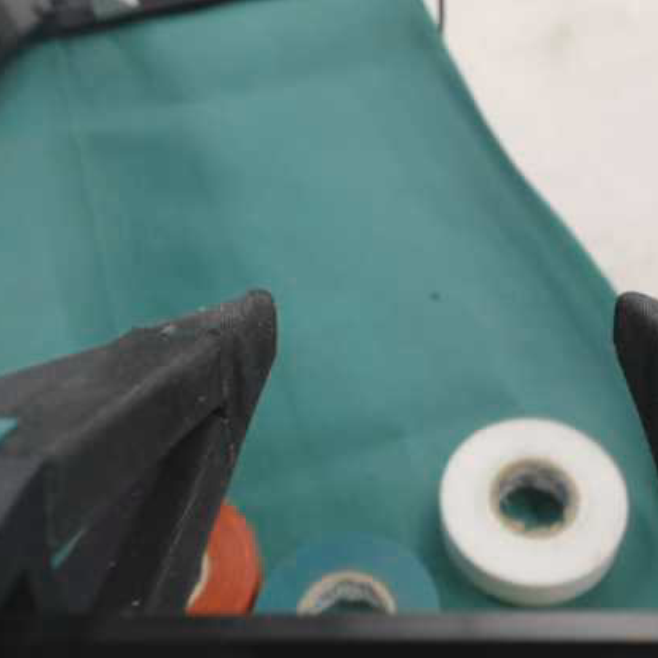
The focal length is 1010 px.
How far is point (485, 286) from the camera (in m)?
0.514
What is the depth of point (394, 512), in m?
0.429
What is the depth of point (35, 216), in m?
0.542
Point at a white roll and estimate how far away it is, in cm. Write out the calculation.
Location: (524, 566)
Edges: (441, 512), (627, 512)
Apparent span = 627 − 441 = 186 px
True span ≈ 7.5 cm
Depth = focal length × true span / apparent span = 1010 × 7.5 / 186 = 40.7 cm
